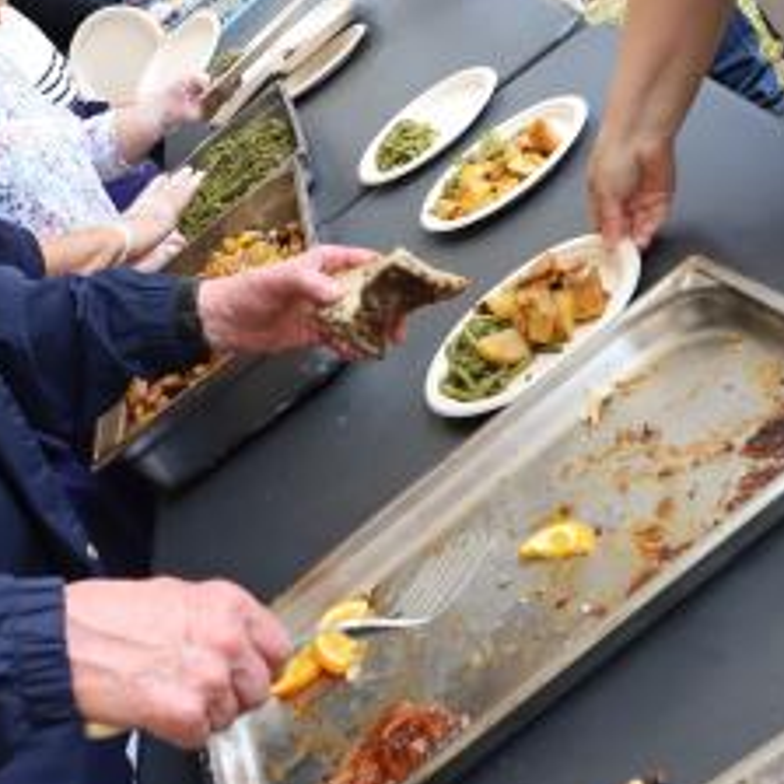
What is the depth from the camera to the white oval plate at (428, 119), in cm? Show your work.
Edges: (359, 182), (495, 71)
True size parallel to the image plane: about 40.3 cm
Size in the image = sqrt((495 - 359)^2 + (182 - 71)^2) = 176 px
Focal length: about 1350 px
Distance from the camera = focal length * true size / size in the image = 1350 * 40.3 / 176 = 309.1 cm
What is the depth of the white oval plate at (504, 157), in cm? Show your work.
Edges: (426, 233), (581, 98)
True size parallel to the image plane: about 39.1 cm
Size in the image = sqrt((581 - 426)^2 + (233 - 98)^2) = 206 px
Distance from the camera = focal length * true size / size in the image = 1350 * 39.1 / 206 = 256.2 cm
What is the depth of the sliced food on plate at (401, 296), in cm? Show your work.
Edges: (325, 343), (430, 263)
True size parallel to the image plane: about 21.0 cm
Size in the image = sqrt((430 - 325)^2 + (343 - 263)^2) = 132 px
Distance from the camera = focal length * true size / size in the image = 1350 * 21.0 / 132 = 214.8 cm
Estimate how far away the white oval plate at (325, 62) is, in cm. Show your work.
Edges: (285, 94), (369, 29)
True size parallel to the image plane: about 32.2 cm
Size in the image = sqrt((369 - 285)^2 + (94 - 29)^2) = 106 px
Distance from the camera = focal length * true size / size in the image = 1350 * 32.2 / 106 = 410.1 cm
